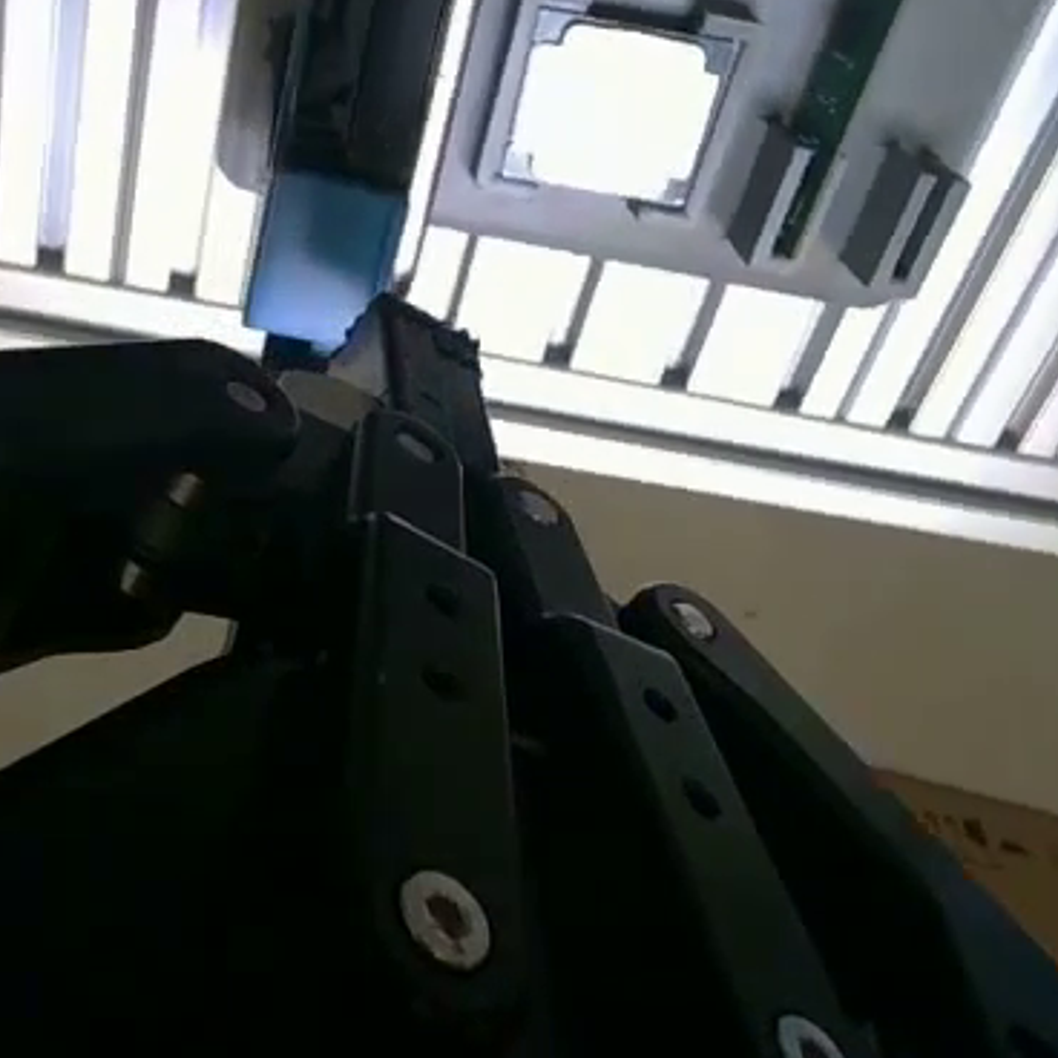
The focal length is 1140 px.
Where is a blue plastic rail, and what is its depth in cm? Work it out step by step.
Position in the image: (320, 260)
Endpoints: (305, 339), (341, 176)
Span in the image = √((341 - 305)² + (339 - 176)²) = 167 px
Actual span ≈ 2.6 cm
Depth = focal length · actual span / span in the image = 1140 · 2.6 / 167 = 17.7 cm
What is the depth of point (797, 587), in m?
1.375
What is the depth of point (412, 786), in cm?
7.3
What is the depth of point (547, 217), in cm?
32.2
